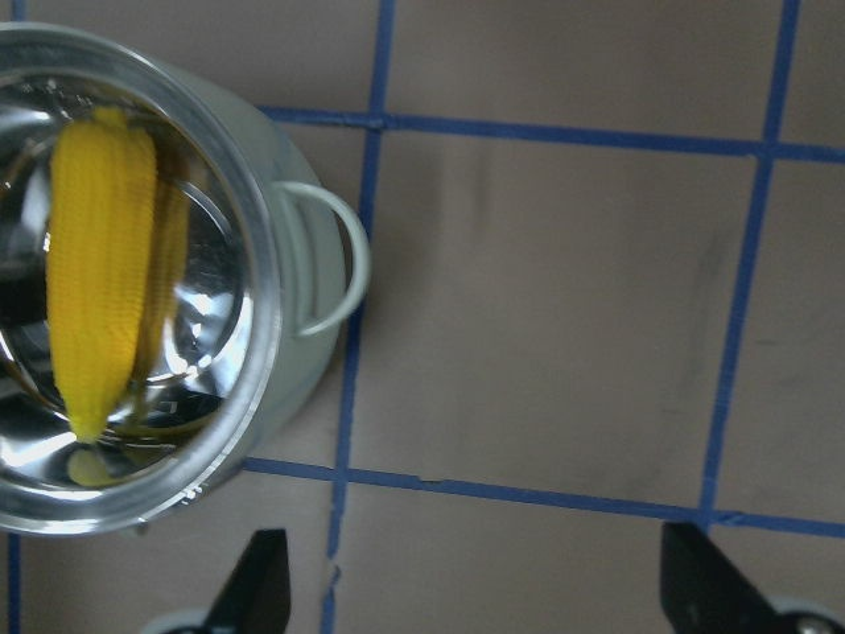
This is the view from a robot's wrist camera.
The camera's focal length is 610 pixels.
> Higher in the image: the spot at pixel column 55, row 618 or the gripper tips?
the gripper tips
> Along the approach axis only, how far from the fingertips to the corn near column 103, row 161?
approximately 6.3 inches
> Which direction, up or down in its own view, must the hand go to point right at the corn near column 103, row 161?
up
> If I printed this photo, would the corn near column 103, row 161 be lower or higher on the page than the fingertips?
higher
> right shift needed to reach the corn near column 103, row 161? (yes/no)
no
